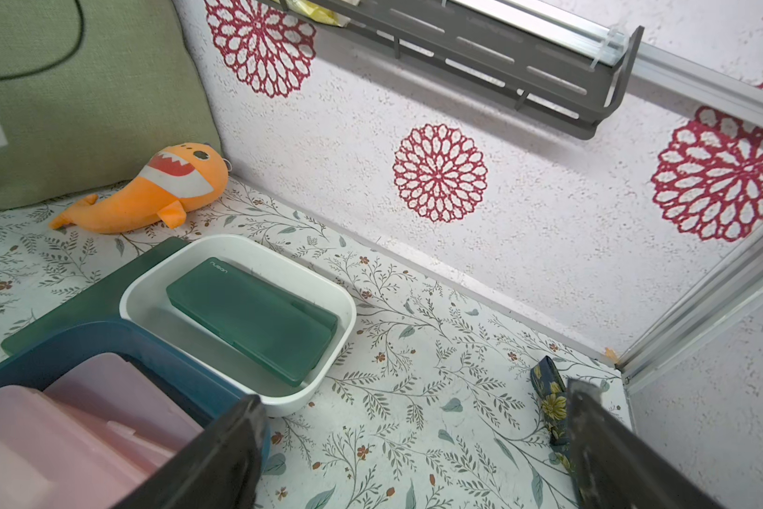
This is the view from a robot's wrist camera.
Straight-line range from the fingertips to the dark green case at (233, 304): 38 centimeters.
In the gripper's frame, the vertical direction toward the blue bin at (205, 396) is down.
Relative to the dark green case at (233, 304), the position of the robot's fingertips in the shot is lower.
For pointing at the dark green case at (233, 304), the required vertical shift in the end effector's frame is down.
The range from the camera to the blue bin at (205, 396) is 33 centimeters.
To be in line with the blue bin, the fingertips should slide 23 centimeters to the left.
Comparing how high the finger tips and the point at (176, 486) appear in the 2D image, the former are higher.
